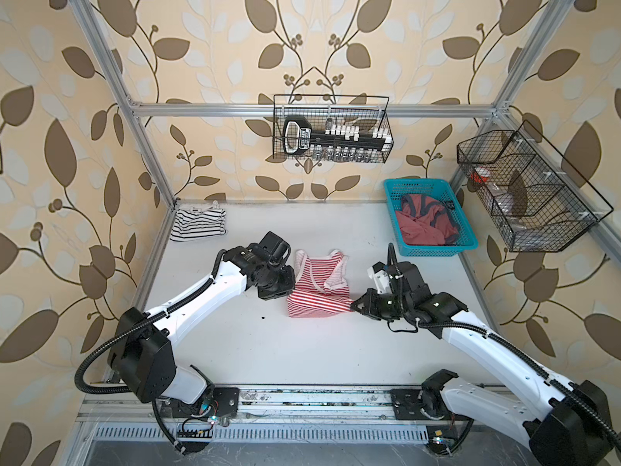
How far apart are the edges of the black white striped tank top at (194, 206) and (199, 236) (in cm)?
16.3
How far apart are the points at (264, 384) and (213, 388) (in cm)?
16.3
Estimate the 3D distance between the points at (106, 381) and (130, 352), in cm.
54.0
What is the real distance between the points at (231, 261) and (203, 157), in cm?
66.4
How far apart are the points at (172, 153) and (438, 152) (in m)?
1.006
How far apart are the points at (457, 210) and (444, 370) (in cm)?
60.9
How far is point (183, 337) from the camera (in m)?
0.470
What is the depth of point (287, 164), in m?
1.117
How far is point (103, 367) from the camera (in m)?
0.854
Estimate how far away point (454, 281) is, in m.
0.988
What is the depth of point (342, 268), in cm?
101.4
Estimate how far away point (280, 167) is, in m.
1.131
